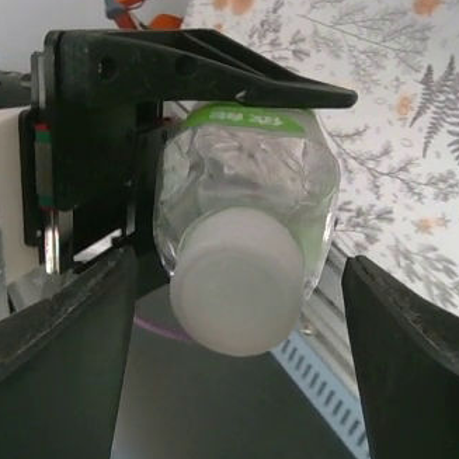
In camera coordinates, the white cap seen at (x=232, y=285) has a depth of 12.7 cm.
Width-wise, the white cap seen at (x=232, y=285) comes in at 3.1 cm.
